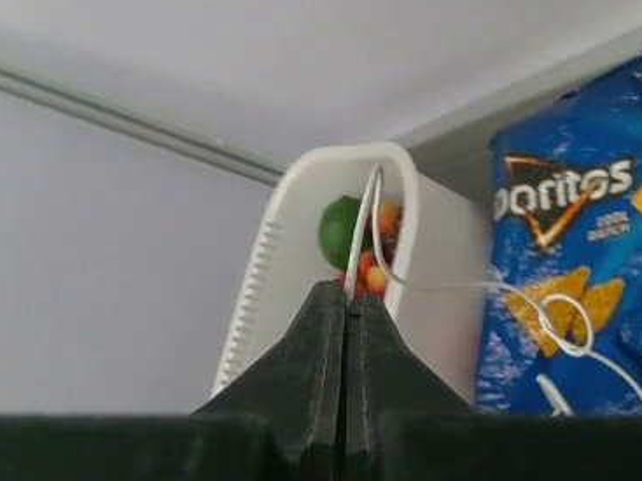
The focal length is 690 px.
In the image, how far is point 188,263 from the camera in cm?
98.6

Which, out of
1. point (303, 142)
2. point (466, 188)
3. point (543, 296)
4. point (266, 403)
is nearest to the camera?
point (266, 403)

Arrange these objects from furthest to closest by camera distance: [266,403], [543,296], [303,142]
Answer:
[303,142] → [543,296] → [266,403]

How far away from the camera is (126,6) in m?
0.704

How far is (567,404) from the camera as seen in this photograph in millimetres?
490

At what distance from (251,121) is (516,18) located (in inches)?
16.56

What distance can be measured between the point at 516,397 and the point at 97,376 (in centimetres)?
57.9

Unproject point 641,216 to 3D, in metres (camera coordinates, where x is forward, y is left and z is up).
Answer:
(0.484, -0.233, 0.018)

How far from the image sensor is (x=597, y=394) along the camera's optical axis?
0.467m

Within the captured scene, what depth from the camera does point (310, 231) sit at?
763 millimetres

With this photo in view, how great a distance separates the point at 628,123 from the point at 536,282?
5.68 inches

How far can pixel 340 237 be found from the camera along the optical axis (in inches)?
28.45

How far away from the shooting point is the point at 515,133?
599mm

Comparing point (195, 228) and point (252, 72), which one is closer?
point (252, 72)

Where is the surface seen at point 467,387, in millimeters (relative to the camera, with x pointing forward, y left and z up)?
(574, -124, -123)

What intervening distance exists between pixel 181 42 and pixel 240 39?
0.076 meters

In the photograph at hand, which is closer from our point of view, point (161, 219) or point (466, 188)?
point (466, 188)

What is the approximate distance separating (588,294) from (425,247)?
0.128 metres

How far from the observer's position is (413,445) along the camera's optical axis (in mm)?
35

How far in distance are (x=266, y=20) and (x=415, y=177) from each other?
10.26 inches

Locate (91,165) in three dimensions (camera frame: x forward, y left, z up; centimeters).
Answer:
(93.7, 30.8, 10.2)

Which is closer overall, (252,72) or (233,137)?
(252,72)

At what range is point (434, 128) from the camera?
800 millimetres
